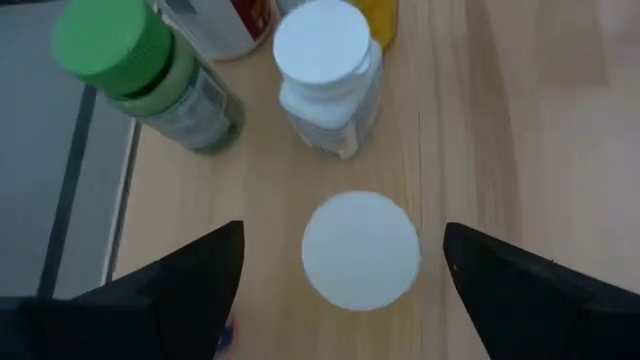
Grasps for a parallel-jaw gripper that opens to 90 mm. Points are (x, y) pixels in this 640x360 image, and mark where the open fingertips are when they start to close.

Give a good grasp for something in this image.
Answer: [[338, 321], [386, 184]]

